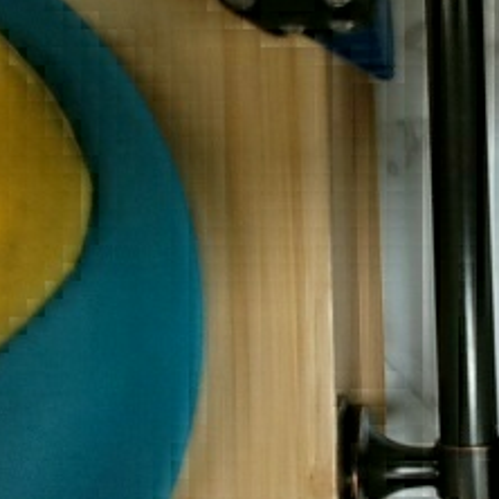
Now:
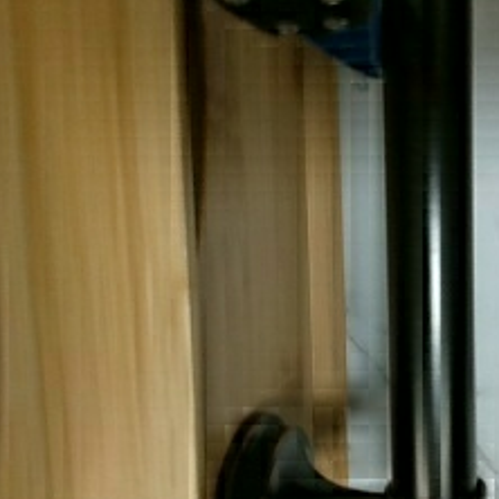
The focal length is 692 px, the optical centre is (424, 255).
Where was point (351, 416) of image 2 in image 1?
[389, 420]
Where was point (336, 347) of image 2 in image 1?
[379, 364]
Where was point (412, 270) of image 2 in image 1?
[452, 286]
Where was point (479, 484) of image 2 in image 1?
out of view
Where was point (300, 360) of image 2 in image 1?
[358, 368]
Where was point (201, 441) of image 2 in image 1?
[334, 382]
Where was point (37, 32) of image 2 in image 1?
[242, 137]
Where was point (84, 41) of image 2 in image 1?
[271, 142]
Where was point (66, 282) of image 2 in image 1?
[254, 284]
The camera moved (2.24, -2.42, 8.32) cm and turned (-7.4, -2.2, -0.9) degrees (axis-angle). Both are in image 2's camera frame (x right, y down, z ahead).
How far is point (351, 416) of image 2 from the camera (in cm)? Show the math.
Same point in image 1: (389, 420)
Lens distortion: small
Corrected for the turn = (389, 420) rotated by (7.4, 2.2, 0.9) degrees = (414, 327)
Parallax in y = 327 − 416 = -89 px
Pixels from centre = 327 − 255 = 72 px
Depth = (focal length × move down − pixels from centre × move ahead) ÷ parallax = (692 × (-2.42) − 72 × 8.32) ÷ (-89) = (-1674.64 − 599.04) ÷ (-89) = -2273.68 ÷ (-89) = 25.5 cm
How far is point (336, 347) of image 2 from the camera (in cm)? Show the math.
Same point in image 1: (379, 364)
Lens distortion: small
Corrected for the turn = (379, 364) rotated by (7.4, 2.2, 0.9) degrees = (405, 273)
Parallax in y = 273 − 347 = -74 px
Pixels from centre = 273 − 255 = 18 px
Depth = (focal length × move down − pixels from centre × move ahead) ÷ parallax = (692 × (-2.42) − 18 × 8.32) ÷ (-74) = (-1674.64 − 149.76) ÷ (-74) = -1824.4 ÷ (-74) = 24.7 cm
